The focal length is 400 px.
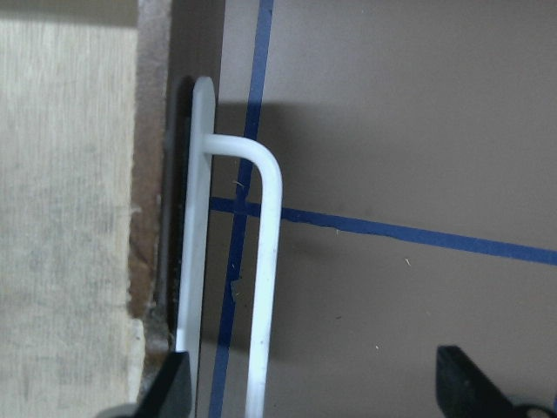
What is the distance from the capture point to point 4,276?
0.645 ft

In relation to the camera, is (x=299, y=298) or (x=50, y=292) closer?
(x=50, y=292)

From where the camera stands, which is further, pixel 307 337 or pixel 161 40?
pixel 307 337

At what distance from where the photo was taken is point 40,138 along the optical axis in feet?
0.628

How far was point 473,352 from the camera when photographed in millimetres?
279

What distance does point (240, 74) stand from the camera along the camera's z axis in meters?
0.291

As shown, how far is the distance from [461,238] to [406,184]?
0.052 metres

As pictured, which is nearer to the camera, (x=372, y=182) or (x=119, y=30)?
(x=119, y=30)

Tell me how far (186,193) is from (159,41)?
0.168 ft

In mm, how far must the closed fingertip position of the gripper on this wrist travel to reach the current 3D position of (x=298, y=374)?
152

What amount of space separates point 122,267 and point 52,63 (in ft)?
0.334

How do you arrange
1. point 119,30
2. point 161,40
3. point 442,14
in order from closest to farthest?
point 161,40 < point 119,30 < point 442,14

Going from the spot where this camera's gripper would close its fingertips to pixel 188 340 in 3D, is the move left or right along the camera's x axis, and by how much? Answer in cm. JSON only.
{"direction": "left", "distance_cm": 4.6}

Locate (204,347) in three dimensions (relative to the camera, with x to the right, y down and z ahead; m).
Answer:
(-0.060, 0.108, 0.308)

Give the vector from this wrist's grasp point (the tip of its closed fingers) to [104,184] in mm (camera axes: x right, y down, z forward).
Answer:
(-96, -71, 32)

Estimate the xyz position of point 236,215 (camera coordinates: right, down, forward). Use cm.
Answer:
(-3.5, 0.7, 29.8)

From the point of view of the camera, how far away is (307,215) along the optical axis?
29.0 cm

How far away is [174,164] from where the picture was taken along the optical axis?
5.19 inches

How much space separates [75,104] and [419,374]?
0.898 feet

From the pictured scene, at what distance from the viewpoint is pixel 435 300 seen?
0.920 feet

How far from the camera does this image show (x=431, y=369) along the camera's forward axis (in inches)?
11.17

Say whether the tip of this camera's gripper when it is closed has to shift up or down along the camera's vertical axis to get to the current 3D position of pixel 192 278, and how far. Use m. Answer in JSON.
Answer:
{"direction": "up", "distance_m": 0.034}

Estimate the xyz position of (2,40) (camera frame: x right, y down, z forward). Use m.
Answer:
(-0.133, -0.079, 0.189)

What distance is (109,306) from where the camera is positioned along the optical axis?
0.195 metres

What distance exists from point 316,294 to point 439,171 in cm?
12.2

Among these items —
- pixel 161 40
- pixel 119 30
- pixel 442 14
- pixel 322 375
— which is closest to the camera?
pixel 161 40

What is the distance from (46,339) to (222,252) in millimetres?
129
